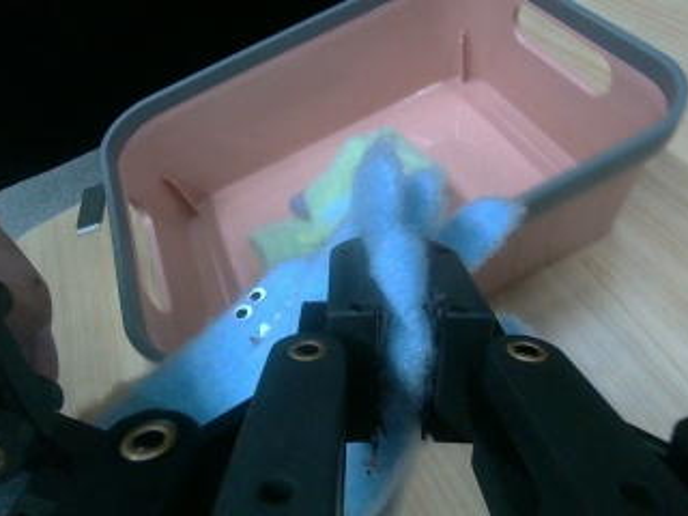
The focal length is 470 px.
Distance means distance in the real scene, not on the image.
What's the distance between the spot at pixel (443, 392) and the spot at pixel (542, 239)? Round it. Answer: approx 7 inches
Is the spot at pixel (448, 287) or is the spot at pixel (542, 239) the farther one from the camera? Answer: The spot at pixel (542, 239).
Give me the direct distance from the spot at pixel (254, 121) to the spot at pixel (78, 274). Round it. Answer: About 7 inches.
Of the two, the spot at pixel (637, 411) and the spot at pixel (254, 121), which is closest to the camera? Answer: It looks like the spot at pixel (637, 411) is nearer.
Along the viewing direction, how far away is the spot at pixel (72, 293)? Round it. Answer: Estimated at 13 inches.
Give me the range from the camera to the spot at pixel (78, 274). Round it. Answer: Somewhere near 14 inches.
